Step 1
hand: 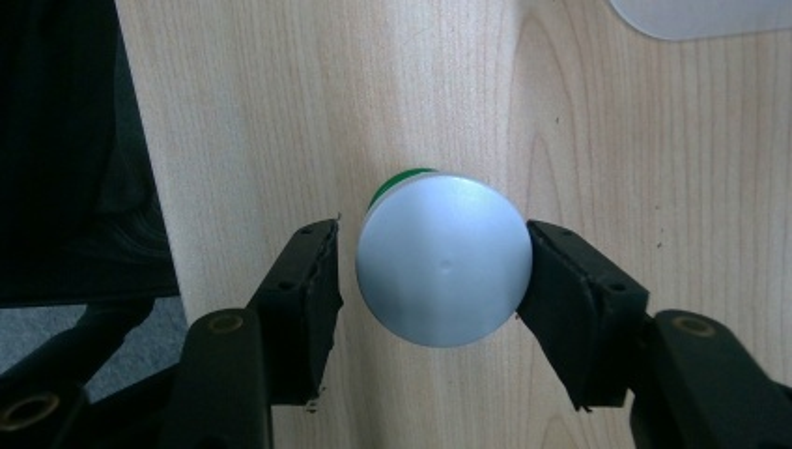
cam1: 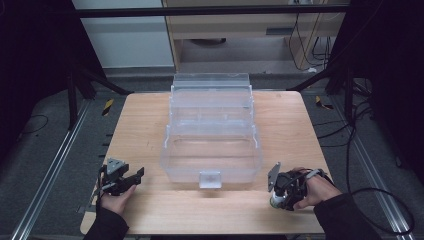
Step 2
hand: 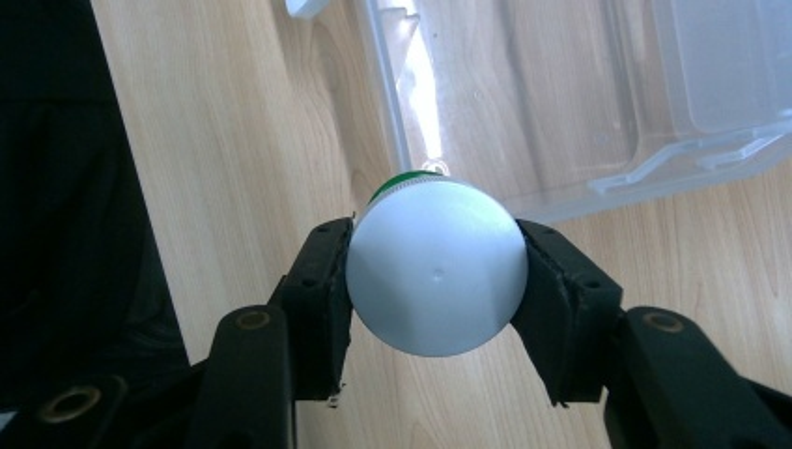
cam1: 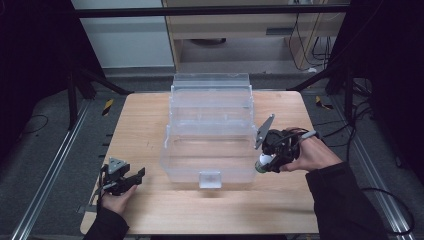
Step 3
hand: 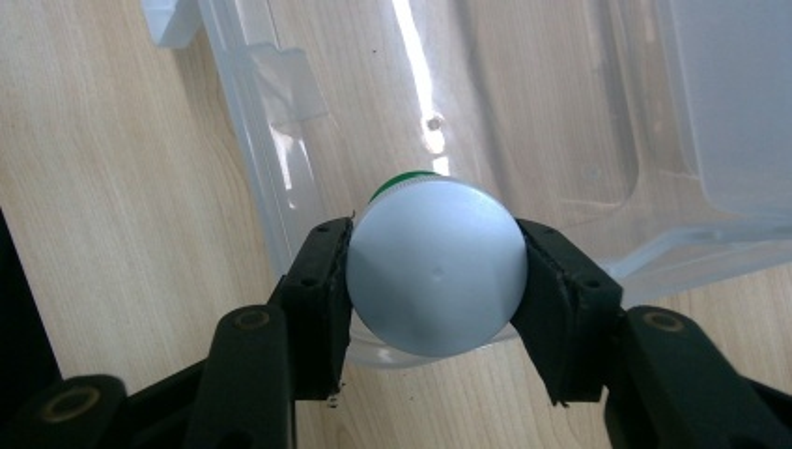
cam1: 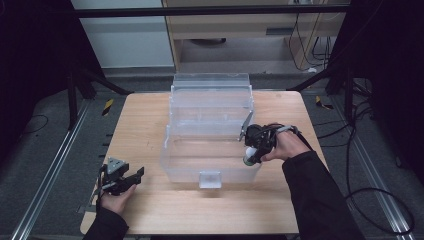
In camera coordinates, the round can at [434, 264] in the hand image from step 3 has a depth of 3.3 inches.
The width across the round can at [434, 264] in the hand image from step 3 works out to 1.5 inches.
